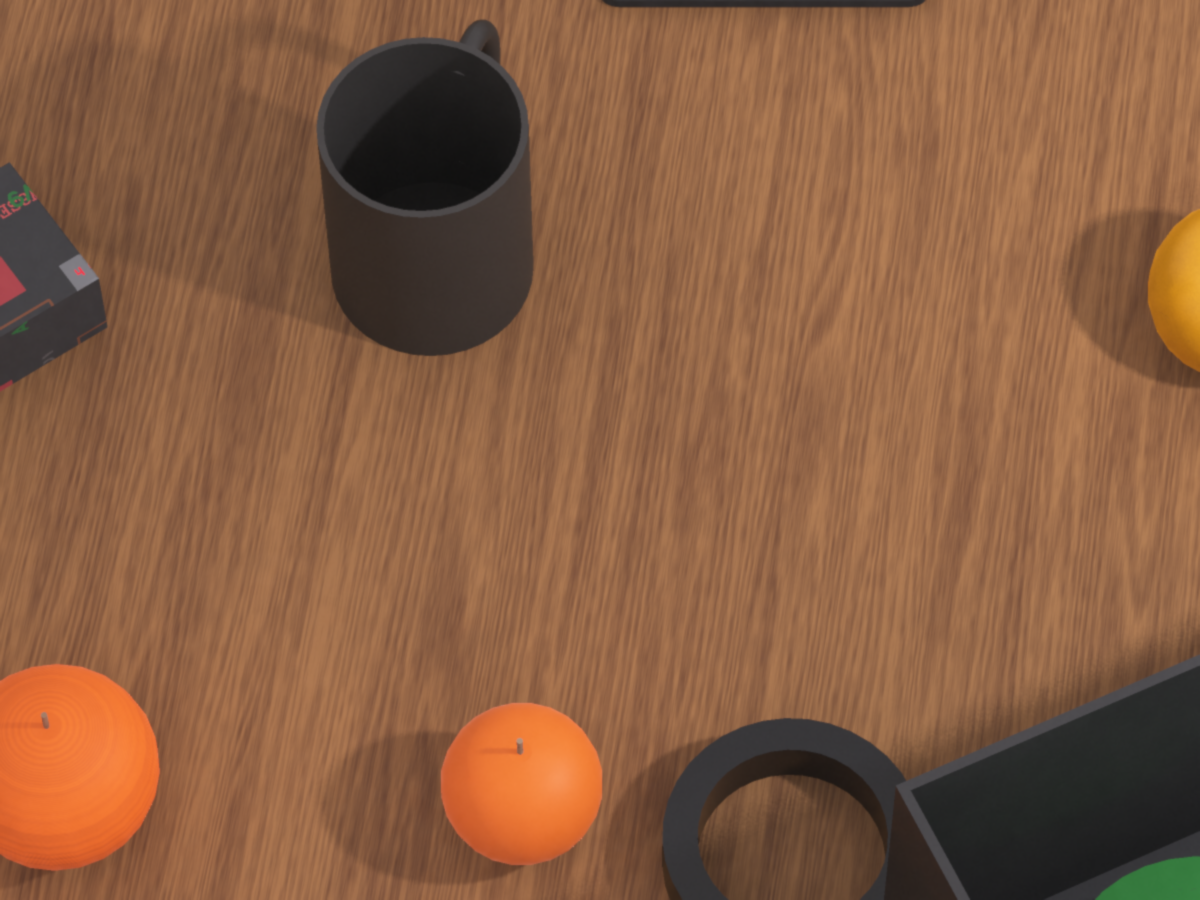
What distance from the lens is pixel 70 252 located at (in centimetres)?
218.0

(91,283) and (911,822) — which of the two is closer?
(911,822)

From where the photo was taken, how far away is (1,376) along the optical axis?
7.174 ft

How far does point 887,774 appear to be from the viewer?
81.99 inches

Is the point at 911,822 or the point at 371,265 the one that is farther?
the point at 371,265

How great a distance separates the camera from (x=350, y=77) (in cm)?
214.1

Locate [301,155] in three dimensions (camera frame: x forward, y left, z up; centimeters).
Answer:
(225.2, 13.0, 12.8)

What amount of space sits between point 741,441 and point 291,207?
22.5cm

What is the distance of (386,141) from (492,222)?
0.096 meters

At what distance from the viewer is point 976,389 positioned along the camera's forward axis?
7.200 feet

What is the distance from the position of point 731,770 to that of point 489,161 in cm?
29.8

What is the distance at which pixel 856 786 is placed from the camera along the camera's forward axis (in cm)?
209.3

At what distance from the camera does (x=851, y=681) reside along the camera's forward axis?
2.129 m

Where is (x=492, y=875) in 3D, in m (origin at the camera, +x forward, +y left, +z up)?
(2.089, 0.043, -0.171)

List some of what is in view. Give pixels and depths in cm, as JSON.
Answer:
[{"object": "mug", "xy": [427, 158], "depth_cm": 222.3}]

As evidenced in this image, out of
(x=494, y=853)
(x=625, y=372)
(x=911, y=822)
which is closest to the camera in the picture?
(x=911, y=822)

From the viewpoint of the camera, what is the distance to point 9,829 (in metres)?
2.040

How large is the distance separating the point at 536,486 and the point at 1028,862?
0.280 m
